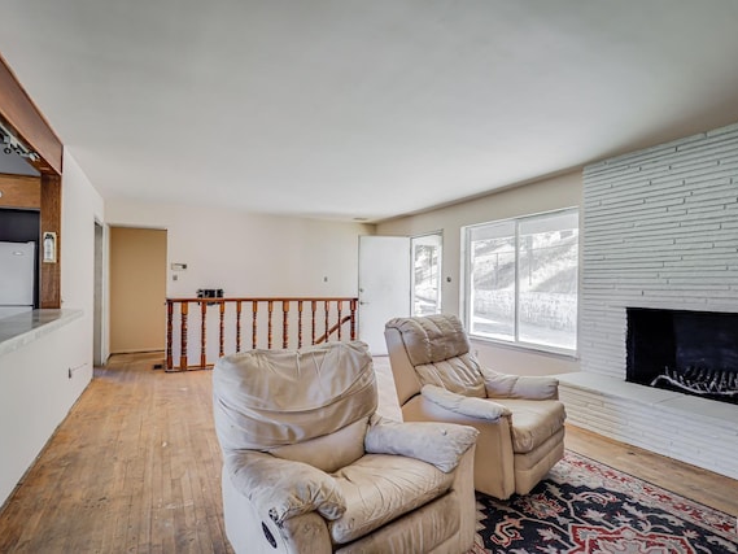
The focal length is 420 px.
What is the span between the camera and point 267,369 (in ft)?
6.44

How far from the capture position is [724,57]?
2037 millimetres

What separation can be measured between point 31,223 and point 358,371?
3.62 meters

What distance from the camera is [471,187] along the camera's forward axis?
4.84m

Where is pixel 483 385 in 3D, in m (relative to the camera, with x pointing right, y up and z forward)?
(0.83, -0.79, 3.06)

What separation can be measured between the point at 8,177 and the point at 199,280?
317 cm

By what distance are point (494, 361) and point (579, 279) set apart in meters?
1.51

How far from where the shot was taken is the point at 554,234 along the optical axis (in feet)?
14.8

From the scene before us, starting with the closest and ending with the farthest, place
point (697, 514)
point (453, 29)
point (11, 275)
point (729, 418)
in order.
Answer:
point (453, 29) < point (697, 514) < point (729, 418) < point (11, 275)

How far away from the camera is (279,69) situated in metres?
2.24

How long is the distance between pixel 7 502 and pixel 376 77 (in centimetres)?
311

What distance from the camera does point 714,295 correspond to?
10.1 ft

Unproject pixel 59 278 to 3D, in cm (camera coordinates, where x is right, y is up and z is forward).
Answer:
(-253, -1, 345)

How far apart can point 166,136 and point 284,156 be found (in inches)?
37.2

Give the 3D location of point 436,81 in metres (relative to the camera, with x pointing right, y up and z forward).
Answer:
(0.37, 1.08, 2.33)

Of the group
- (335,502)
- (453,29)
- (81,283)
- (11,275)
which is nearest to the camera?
(335,502)

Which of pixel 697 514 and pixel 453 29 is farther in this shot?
pixel 697 514

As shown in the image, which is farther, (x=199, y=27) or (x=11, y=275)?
(x=11, y=275)

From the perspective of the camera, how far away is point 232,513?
1.75 metres

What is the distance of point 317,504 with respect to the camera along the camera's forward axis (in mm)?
1404

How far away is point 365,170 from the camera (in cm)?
418

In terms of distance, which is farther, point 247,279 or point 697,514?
point 247,279

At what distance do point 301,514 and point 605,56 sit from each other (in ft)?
7.86
